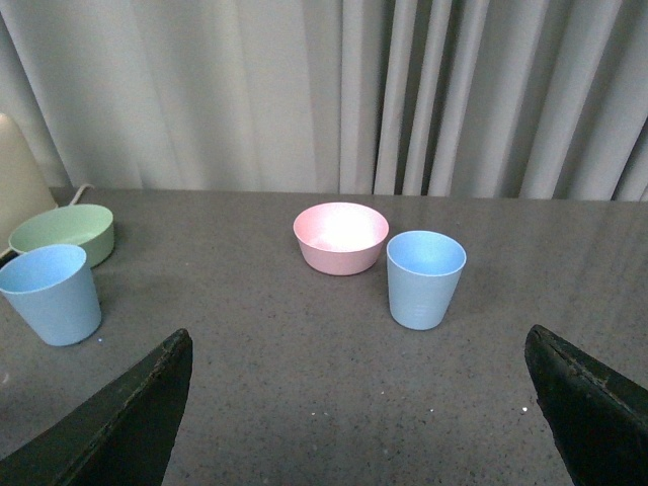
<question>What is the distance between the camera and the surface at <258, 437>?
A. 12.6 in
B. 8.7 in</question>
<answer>A.</answer>
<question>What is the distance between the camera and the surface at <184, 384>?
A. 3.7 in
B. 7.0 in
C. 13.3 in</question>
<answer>A.</answer>
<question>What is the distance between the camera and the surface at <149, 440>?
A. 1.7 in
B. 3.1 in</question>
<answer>B.</answer>
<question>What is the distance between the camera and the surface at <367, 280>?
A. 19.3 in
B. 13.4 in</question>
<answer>A.</answer>
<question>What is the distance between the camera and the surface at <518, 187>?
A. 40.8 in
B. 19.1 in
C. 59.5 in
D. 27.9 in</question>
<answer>D.</answer>
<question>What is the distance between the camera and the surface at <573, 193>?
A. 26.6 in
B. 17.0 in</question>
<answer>A.</answer>
